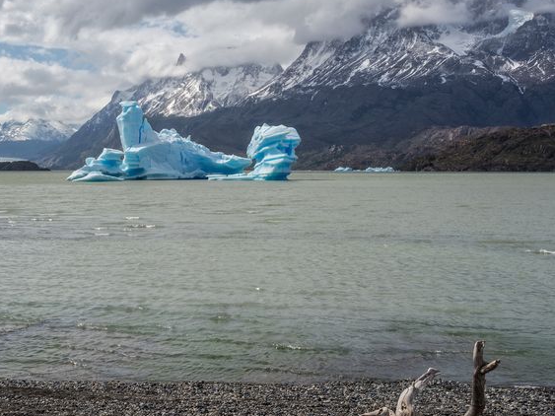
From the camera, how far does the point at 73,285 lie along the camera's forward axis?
2138 centimetres

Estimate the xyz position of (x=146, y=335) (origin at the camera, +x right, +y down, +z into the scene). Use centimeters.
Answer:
(-304, 296, 1529)

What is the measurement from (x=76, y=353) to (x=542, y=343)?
10.1m

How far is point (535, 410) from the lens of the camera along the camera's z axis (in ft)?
35.3

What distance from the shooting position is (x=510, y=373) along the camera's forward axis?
43.4ft

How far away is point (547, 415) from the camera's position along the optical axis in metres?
10.5

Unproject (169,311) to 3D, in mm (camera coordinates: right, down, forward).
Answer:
(-2960, 2808, 18028)

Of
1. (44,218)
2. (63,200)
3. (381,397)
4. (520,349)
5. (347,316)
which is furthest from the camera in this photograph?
(63,200)

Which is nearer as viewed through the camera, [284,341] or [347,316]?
[284,341]

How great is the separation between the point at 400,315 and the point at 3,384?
10.4m

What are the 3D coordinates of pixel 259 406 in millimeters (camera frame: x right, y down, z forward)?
(-292, 3115, 10538)

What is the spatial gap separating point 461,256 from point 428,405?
1944 centimetres

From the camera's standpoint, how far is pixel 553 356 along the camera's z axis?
566 inches

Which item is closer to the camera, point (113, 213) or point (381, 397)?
point (381, 397)

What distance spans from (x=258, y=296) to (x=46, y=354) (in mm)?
8047

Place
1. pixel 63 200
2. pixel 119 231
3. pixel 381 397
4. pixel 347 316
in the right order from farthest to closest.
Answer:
pixel 63 200 → pixel 119 231 → pixel 347 316 → pixel 381 397

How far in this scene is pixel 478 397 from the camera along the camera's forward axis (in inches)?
319

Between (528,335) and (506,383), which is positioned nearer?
(506,383)

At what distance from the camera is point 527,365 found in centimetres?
1374

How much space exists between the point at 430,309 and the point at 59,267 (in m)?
14.0

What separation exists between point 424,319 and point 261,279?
7.10 m

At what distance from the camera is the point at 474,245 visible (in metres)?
33.5

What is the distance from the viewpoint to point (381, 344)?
49.3ft
